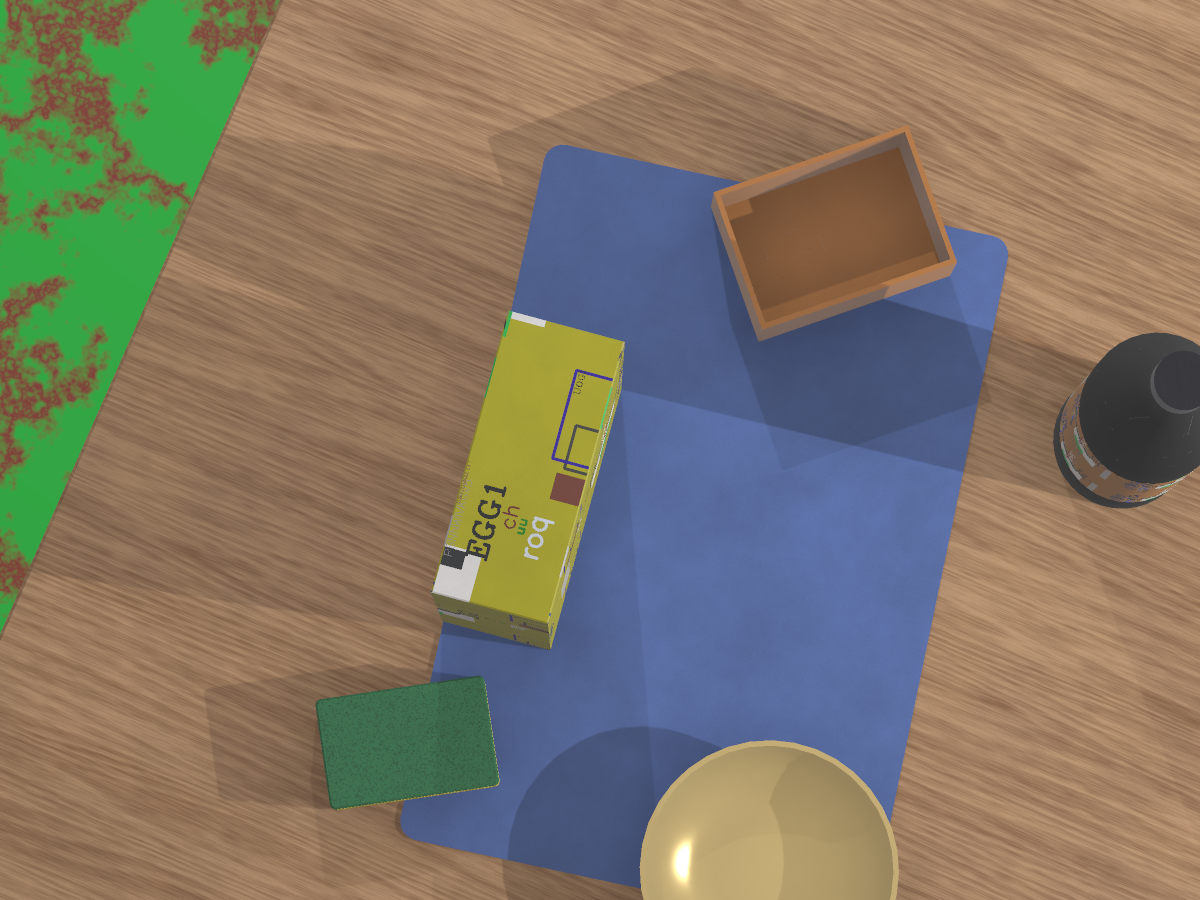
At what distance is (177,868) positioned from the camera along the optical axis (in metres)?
2.871

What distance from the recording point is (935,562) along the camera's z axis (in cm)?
288.7

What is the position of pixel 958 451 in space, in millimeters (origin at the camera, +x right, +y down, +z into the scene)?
(199, 1, 2894)

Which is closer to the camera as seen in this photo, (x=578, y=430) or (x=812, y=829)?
(x=578, y=430)

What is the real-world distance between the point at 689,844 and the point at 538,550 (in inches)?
10.80

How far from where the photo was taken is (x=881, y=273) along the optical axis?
2900mm

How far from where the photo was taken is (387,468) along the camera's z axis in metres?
2.893

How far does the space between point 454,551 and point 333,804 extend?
0.245 metres

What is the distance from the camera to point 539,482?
266.4 centimetres

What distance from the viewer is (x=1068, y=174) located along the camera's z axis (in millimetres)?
2911

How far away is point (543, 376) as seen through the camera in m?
2.669

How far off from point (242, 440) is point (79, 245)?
2.385ft

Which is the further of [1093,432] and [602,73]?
[602,73]

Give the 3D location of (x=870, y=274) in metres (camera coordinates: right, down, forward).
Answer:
(0.151, -0.098, 2.900)

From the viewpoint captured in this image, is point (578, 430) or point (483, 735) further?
point (483, 735)

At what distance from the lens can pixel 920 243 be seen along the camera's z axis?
9.521 feet

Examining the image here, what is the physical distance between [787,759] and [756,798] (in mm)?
32
